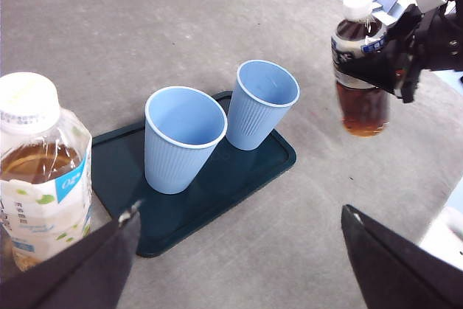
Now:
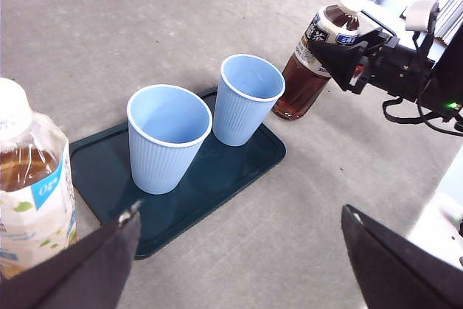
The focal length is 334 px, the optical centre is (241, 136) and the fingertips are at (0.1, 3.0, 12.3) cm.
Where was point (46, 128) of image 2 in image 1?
[71, 124]
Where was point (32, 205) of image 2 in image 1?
[54, 198]
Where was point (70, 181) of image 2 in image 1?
[89, 177]
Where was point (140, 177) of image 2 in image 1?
[153, 176]
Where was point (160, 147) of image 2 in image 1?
[175, 147]
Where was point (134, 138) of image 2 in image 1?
[150, 137]
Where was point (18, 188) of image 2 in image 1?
[42, 181]
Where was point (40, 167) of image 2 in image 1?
[65, 162]
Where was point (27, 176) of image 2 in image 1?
[52, 170]
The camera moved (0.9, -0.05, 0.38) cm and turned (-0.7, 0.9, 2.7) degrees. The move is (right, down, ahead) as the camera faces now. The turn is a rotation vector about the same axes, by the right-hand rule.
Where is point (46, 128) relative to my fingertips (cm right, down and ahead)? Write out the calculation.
Match in image 1: (71, 124)
Lens distortion: small
With the camera's turn undone = (71, 124) rotated by (0.7, -0.9, -2.7) degrees = (64, 128)
Parallax in x = 64 − 46 = 18 px
Pixels from centre = 64 − 241 = -177 px
Depth = (focal length × move right − pixels from centre × move ahead) / parallax = (334 × 0.9 − (-177) × 0.38) / 18 = (300.6 − (-67.26)) / 18 = 367.86 / 18 = 20.4 cm
Right of the camera = (x − centre x) × depth / focal length = (46 − 241) × 20.4 / 334 = -11.9 cm
Down from the camera = (y − centre y) × depth / focal length = (128 − 136) × 20.4 / 334 = -0.5 cm
Offset = (right, down, depth) − fingertips = (-11.9, -0.5, 20.4) − (0.1, 3.0, 12.3) = (-12.0, -3.5, 8.1) cm
Would the fingertips close on that exact spot? no
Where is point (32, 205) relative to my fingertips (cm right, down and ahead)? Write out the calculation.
Match in image 1: (54, 198)
Lens distortion: small
With the camera's turn undone = (54, 198) rotated by (0.7, -0.9, -2.7) degrees = (51, 203)
Parallax in x = 51 − 32 = 19 px
Pixels from centre = 51 − 241 = -190 px
Depth = (focal length × move right − pixels from centre × move ahead) / parallax = (334 × 0.9 − (-190) × 0.38) / 19 = (300.6 − (-72.2)) / 19 = 372.8 / 19 = 19.6 cm
Right of the camera = (x − centre x) × depth / focal length = (32 − 241) × 19.6 / 334 = -12.3 cm
Down from the camera = (y − centre y) × depth / focal length = (205 − 136) × 19.6 / 334 = 4.0 cm
Offset = (right, down, depth) − fingertips = (-12.3, 4.0, 19.6) − (0.1, 3.0, 12.3) = (-12.4, 1.0, 7.3) cm
Would the fingertips close on that exact spot? no
